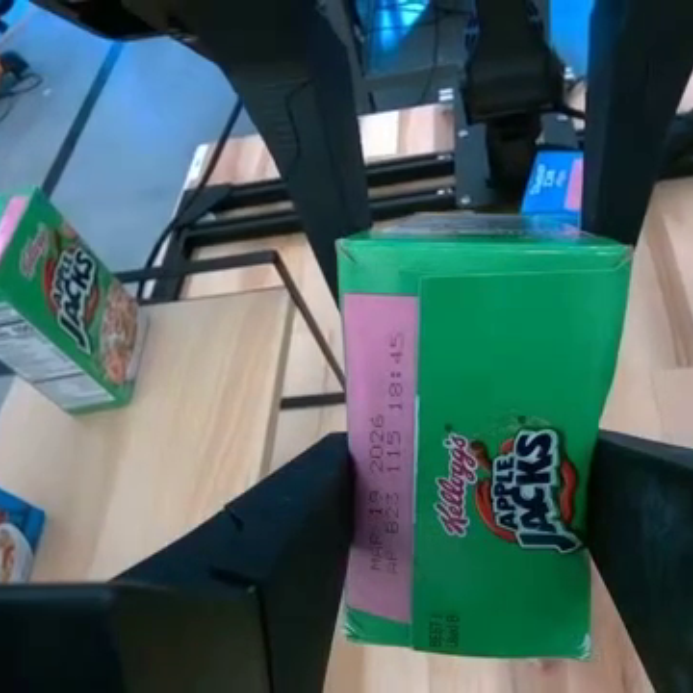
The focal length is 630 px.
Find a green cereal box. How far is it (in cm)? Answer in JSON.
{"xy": [20, 285], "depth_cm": 31.7}
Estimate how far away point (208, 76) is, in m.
2.57
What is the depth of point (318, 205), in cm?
12.4
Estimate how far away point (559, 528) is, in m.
0.10
